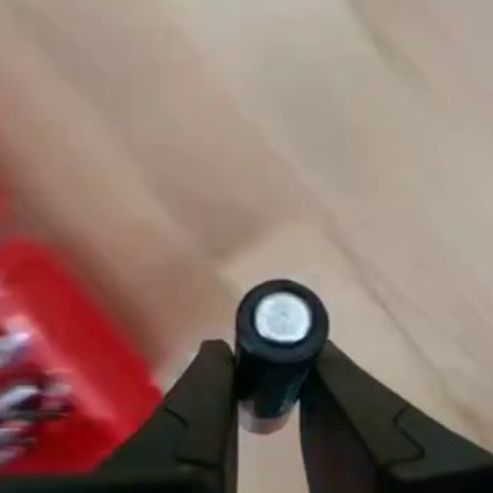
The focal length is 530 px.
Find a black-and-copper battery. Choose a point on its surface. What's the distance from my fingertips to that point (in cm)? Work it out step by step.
Where the fingertips would meet: at (264, 370), depth ≈ 10.9 cm
Black-and-copper battery: at (283, 314), depth ≈ 8.5 cm
Ahead = object depth - fingertip depth = 8.5 - 10.9 = -2.4 cm
Right of the fingertips ≈ 0.1 cm
Down from the fingertips ≈ -1.3 cm
Total distance = √(ahead² + right² + down²) = √((-2.4)² + 0.1² + (-1.3)²) = 2.7 cm
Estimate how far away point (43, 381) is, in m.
0.258
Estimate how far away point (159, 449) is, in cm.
6.3
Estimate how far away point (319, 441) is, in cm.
8.3
